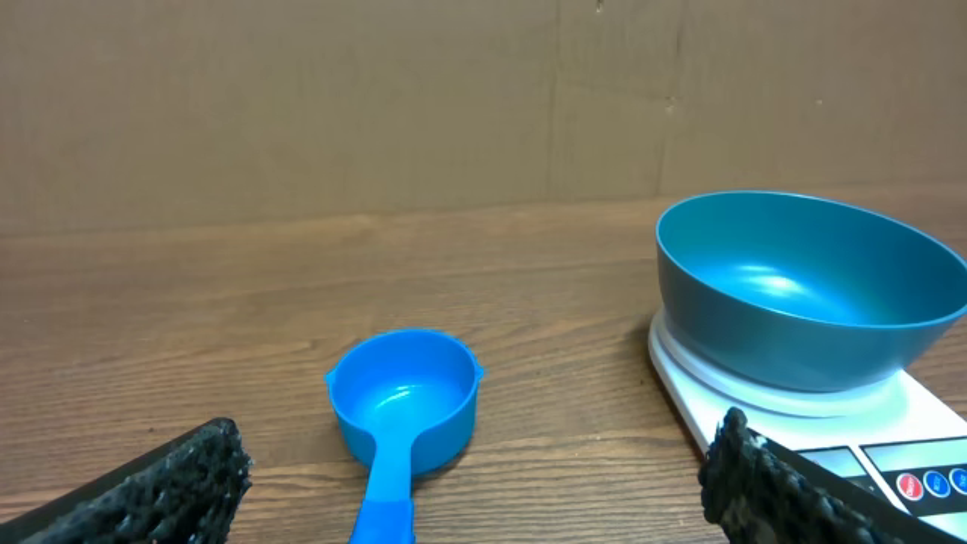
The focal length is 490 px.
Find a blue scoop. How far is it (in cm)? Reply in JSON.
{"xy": [404, 378], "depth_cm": 33.2}
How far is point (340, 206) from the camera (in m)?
0.608
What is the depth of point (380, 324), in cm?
41.3
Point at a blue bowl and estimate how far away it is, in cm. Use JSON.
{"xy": [813, 292], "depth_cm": 35.6}
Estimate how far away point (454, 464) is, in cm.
29.1
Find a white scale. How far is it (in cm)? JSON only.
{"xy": [878, 431], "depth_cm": 27.9}
